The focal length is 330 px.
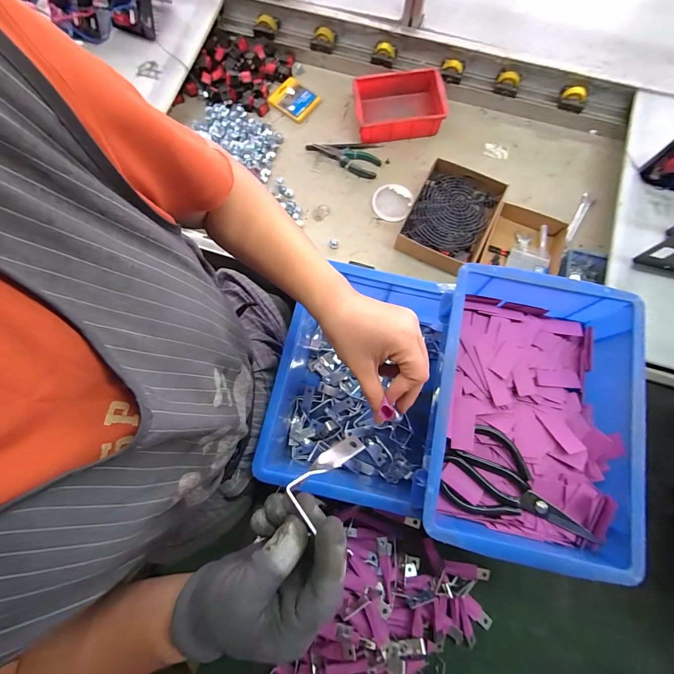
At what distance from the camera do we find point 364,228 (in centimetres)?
73.4

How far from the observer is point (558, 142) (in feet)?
2.560

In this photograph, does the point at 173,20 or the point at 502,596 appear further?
the point at 173,20

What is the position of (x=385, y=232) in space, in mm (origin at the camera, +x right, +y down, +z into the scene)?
(105, -227, 726)

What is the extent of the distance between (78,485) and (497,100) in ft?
3.274

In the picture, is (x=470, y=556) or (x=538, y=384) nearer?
(x=538, y=384)

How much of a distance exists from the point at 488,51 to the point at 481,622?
108.8 cm

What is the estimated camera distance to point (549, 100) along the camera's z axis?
0.756 meters

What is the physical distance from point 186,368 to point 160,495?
97mm

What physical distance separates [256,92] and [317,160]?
0.732 feet

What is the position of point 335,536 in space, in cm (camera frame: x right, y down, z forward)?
(-0.1, 12.0, 20.2)

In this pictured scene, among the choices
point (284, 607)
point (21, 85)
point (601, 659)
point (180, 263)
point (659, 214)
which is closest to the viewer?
point (21, 85)

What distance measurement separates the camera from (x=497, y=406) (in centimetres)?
39.1

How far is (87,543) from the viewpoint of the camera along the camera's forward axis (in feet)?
0.671

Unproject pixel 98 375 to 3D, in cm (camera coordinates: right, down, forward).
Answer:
(-14.1, 2.3, 19.8)

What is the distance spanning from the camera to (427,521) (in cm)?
32.3

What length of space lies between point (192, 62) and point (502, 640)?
1.251 metres

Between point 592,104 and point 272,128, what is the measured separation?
724mm

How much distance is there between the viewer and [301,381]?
564 millimetres

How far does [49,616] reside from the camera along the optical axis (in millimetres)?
199

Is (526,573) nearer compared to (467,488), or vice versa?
(467,488)

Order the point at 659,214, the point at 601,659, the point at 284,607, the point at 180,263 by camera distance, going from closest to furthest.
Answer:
the point at 284,607 → the point at 180,263 → the point at 601,659 → the point at 659,214

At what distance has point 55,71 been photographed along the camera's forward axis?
169 mm
